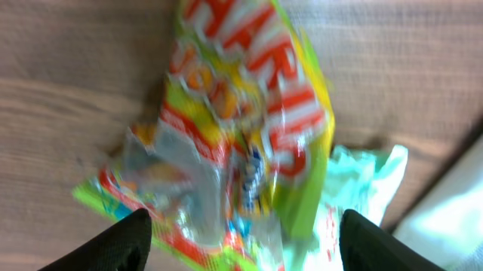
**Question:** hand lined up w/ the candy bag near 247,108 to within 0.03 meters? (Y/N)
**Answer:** N

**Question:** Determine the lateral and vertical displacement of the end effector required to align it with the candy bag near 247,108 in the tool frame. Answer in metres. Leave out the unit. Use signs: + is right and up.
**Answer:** 0.003, 0.041

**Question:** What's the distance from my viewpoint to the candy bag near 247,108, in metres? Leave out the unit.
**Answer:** 0.093

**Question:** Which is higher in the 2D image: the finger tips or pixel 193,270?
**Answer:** the finger tips

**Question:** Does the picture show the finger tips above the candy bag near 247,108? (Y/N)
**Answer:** N

